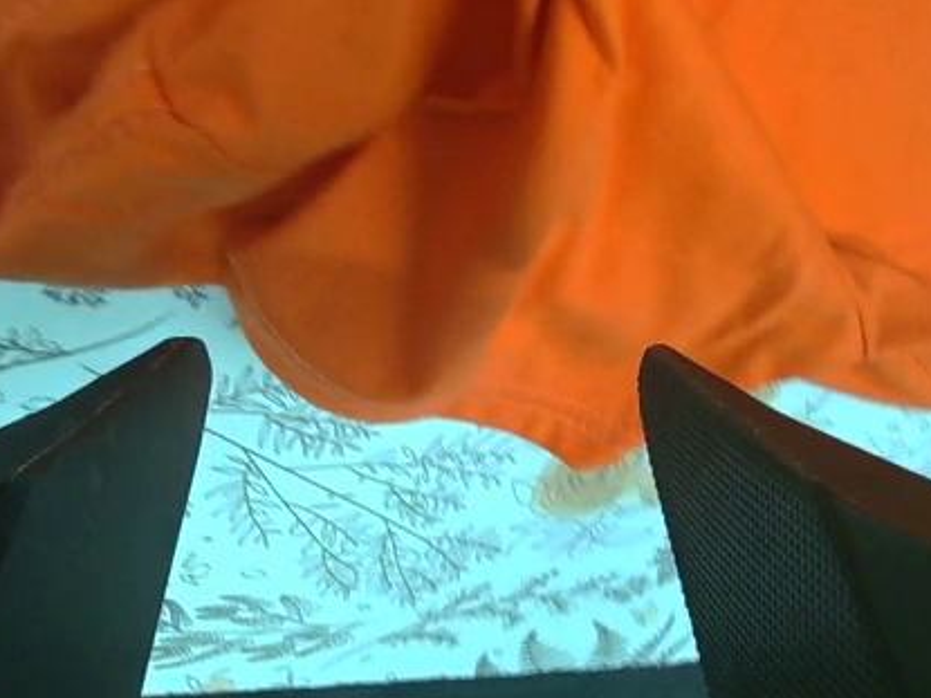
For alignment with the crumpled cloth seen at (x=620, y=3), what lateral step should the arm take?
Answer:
Taken left-right from the claw, the crumpled cloth seen at (x=620, y=3) is located 3.1 centimeters right.
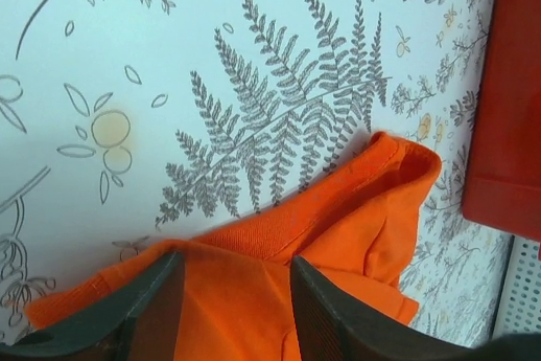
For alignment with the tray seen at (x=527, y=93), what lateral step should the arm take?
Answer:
Taken left-right from the claw, the tray seen at (x=527, y=93) is located 21.3 centimeters right.
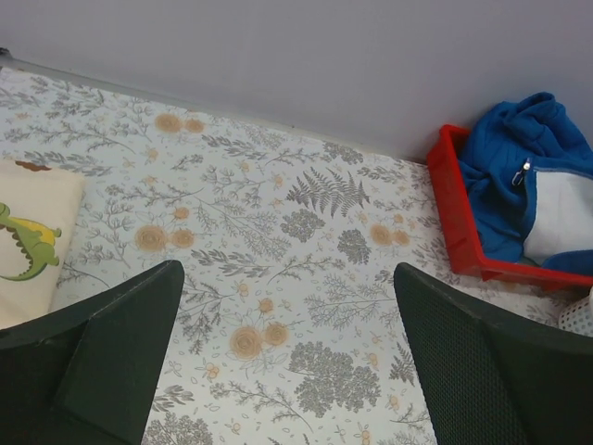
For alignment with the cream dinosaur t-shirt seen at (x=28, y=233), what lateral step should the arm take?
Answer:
Taken left-right from the claw, the cream dinosaur t-shirt seen at (x=28, y=233) is located 27.8 centimeters left.
